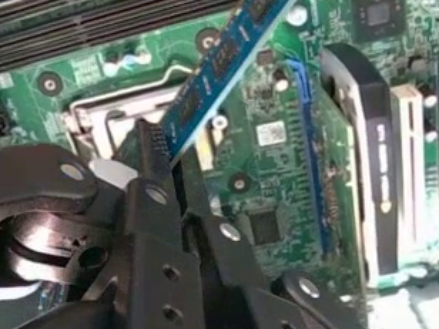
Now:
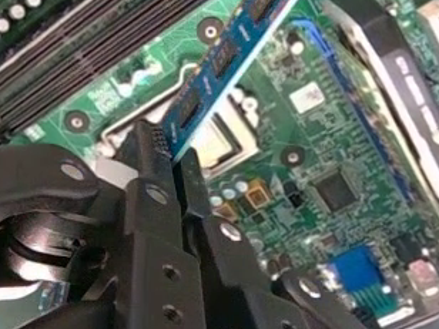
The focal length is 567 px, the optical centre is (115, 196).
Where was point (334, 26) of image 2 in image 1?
[324, 76]
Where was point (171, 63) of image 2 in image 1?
[161, 59]
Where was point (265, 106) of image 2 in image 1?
[232, 129]
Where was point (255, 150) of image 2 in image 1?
[209, 166]
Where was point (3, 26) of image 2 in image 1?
out of view
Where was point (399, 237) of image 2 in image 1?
hidden
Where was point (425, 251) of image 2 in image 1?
hidden
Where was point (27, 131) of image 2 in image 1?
out of view
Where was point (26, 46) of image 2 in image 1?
out of view
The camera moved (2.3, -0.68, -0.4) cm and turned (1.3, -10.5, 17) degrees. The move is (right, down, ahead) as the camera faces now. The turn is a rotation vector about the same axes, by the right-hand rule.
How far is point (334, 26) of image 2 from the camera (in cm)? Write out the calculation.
In image 1: (324, 76)
Lens distortion: small
Corrected for the turn = (324, 76) rotated by (-1.3, 10.5, -17) degrees = (401, 4)
Parallax in x = 401 − 334 = 67 px
Pixels from centre = 401 − 115 = 286 px
Depth = (focal length × move right − pixels from centre × move ahead) / parallax = (567 × 2.3 − 286 × (-0.4)) / 67 = (1304.1 − (-114.4)) / 67 = 1418.5 / 67 = 21.2 cm
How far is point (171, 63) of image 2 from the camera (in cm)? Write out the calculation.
In image 1: (161, 59)
Lens distortion: small
Corrected for the turn = (161, 59) rotated by (-1.3, 10.5, -17) degrees = (224, 46)
Parallax in x = 224 − 171 = 53 px
Pixels from centre = 224 − 115 = 109 px
Depth = (focal length × move right − pixels from centre × move ahead) / parallax = (567 × 2.3 − 109 × (-0.4)) / 53 = (1304.1 − (-43.6)) / 53 = 1347.7 / 53 = 25.4 cm
